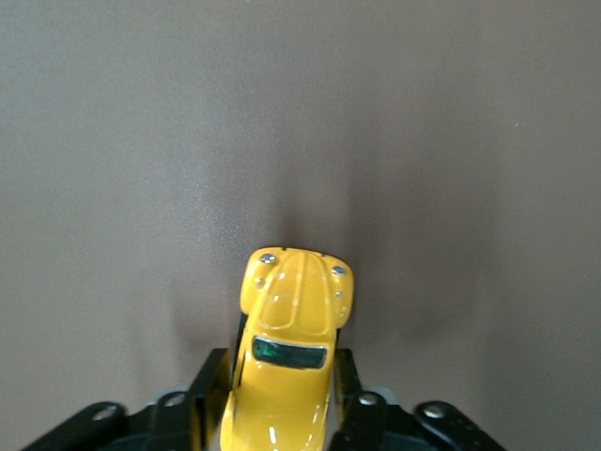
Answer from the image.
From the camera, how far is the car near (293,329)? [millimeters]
142 millimeters
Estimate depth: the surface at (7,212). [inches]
6.4 inches
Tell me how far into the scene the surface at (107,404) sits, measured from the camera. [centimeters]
11.1 centimeters
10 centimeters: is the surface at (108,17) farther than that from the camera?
Yes
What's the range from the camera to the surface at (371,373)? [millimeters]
175 millimeters
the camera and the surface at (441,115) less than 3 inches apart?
No
